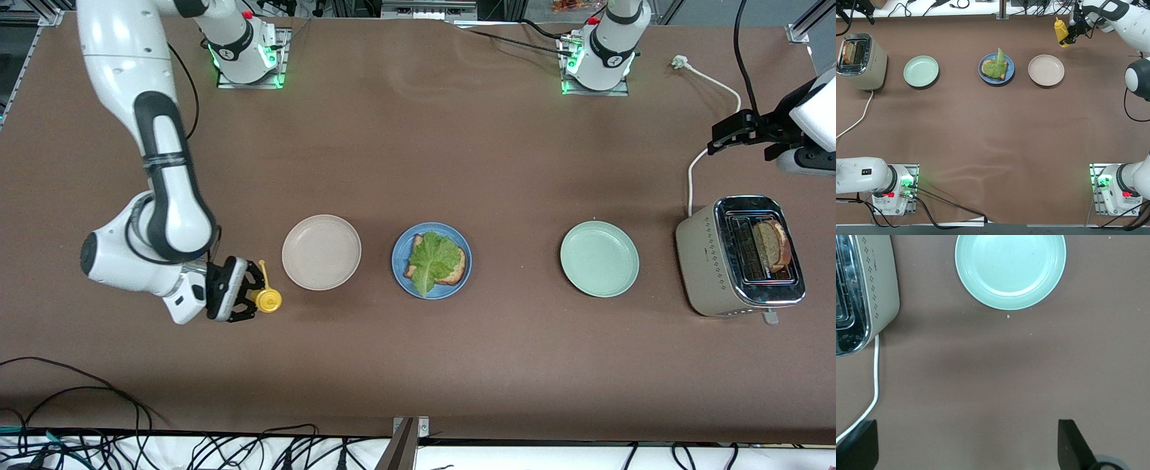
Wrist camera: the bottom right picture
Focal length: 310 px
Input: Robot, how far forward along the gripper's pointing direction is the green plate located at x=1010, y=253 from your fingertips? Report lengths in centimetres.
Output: 41.1
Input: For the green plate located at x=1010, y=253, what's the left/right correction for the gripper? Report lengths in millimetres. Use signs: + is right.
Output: +51
